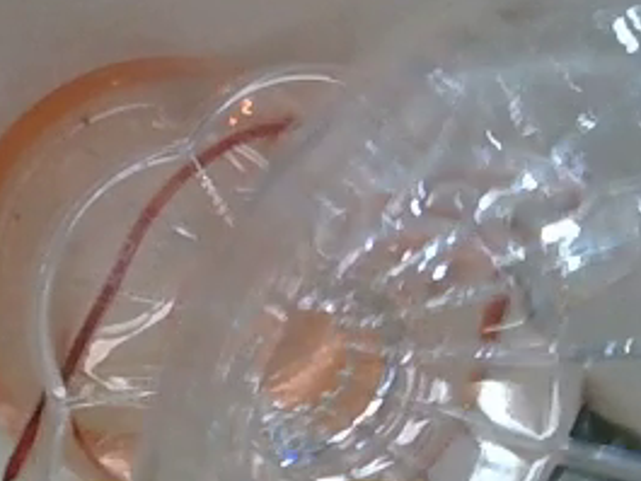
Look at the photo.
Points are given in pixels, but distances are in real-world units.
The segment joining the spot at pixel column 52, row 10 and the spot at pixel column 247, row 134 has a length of 5.9 centimeters.
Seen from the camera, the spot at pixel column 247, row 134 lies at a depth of 24.5 centimeters.
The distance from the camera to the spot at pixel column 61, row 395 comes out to 23.0 centimeters.
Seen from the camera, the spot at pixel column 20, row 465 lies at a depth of 22.8 centimeters.
